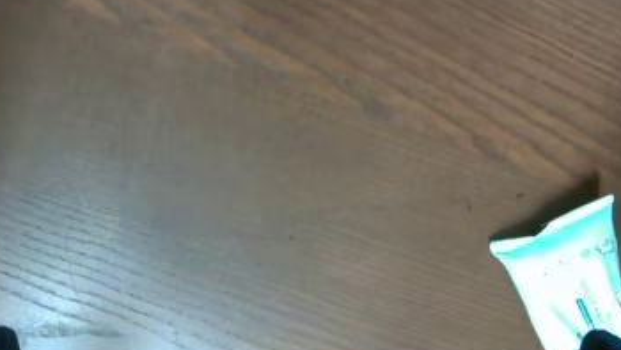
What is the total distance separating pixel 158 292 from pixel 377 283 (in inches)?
5.69

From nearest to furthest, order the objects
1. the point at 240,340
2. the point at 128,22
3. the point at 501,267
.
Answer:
the point at 128,22, the point at 240,340, the point at 501,267

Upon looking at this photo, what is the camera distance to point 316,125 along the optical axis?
375mm

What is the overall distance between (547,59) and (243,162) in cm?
22.5

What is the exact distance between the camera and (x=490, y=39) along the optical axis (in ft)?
1.30

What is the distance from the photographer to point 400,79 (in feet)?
1.26

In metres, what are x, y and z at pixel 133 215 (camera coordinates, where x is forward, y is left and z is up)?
(0.356, 0.110, -0.025)

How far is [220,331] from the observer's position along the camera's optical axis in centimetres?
37.6

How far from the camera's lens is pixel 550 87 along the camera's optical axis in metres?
0.41

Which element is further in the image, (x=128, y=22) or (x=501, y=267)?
(x=501, y=267)

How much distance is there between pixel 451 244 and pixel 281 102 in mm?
154

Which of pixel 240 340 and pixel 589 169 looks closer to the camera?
pixel 240 340

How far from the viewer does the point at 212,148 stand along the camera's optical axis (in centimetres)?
36.2

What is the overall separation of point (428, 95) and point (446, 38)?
0.04 m

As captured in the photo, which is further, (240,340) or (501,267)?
(501,267)

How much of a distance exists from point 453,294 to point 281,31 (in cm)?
21.5

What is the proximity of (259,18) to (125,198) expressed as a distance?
0.14 metres

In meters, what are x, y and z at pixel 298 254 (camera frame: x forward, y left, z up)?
(0.382, 0.008, -0.052)

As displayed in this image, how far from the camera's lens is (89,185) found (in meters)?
0.35

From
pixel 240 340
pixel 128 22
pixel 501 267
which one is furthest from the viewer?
pixel 501 267

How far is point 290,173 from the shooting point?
1.229ft

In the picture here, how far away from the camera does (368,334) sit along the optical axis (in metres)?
0.40

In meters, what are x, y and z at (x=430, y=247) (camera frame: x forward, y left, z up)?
(0.401, -0.082, -0.050)
